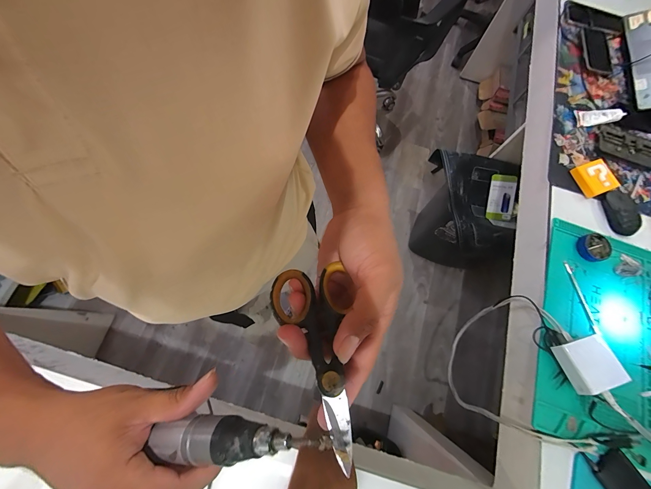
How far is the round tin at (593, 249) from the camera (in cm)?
60.4
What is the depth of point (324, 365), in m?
0.20
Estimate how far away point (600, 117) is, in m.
0.70
